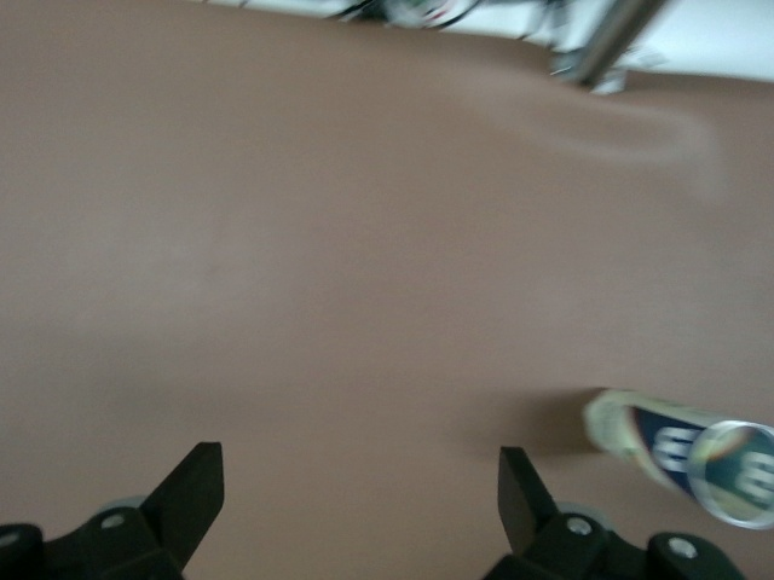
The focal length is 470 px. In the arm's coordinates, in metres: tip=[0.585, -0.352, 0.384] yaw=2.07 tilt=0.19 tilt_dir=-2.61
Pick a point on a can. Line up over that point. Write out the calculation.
Can: pixel (694, 464)
Spot straight below the gripper: (385, 382)
Error right in the image ≈ 0.234 m
Error up in the image ≈ -0.048 m
Image right, in the arm's axes = (cos(yaw), sin(yaw)) = (cos(2.07), sin(2.07)) = (-0.479, 0.878)
Image up, in the arm's axes = (-sin(yaw), cos(yaw)) = (-0.878, -0.479)
Move = error right × image right + error up × image up = 0.234 × (-0.479, 0.878) + (-0.048) × (-0.878, -0.479) = (-0.070, 0.228) m
Goal = tip + move = (0.585, -0.352) + (-0.070, 0.228) = (0.515, -0.124) m
Distance to move = √((-0.070)² + 0.228²) = 0.239 m
Lined up to begin with (within 0.02 m)? 0.239 ≥ 0.02, so no
